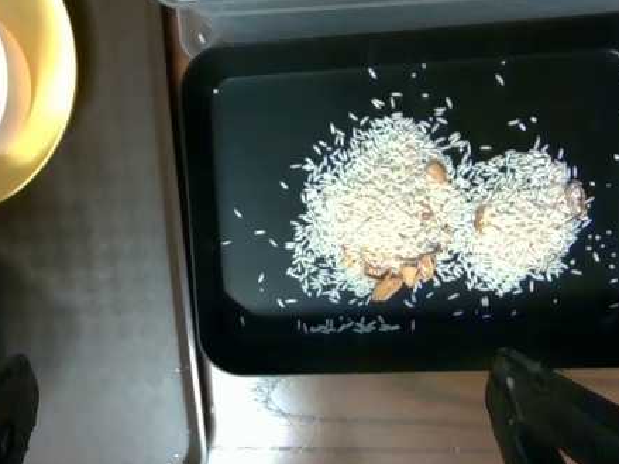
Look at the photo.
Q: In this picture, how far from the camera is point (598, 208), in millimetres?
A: ~301 mm
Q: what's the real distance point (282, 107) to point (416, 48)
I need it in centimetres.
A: ~8.4 cm
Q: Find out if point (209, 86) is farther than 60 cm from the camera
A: no
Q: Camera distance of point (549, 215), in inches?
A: ~11.8 in
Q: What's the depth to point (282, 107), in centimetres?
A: ~28.2 cm
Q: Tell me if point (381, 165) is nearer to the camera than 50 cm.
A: yes
